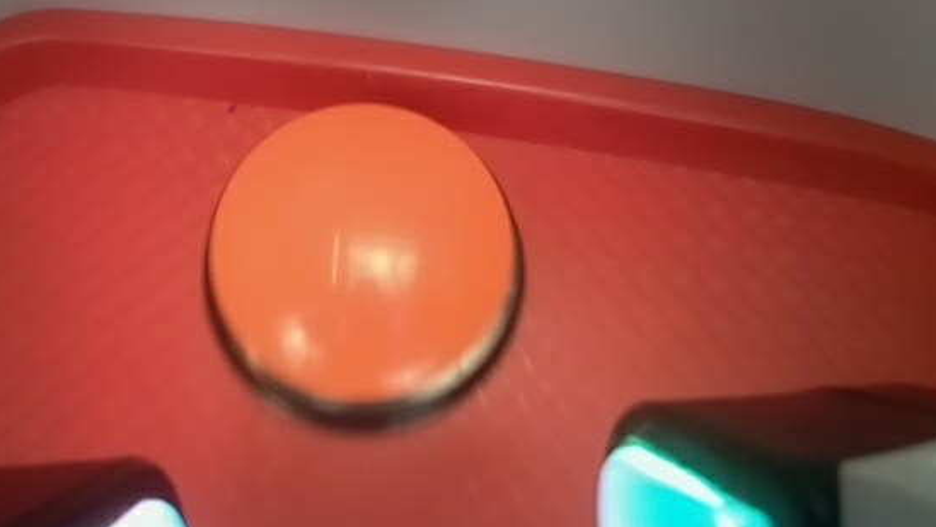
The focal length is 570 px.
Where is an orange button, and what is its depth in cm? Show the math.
Location: (360, 256)
Edges: (207, 259), (519, 259)
Apparent span = 519 - 207 = 312 px
Physical span ≈ 7.2 cm
Distance from the camera = focal length * physical span / apparent span = 570 * 7.2 / 312 = 13.2 cm
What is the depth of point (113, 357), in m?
0.156
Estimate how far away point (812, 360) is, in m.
0.159
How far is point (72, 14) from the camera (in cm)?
16.5
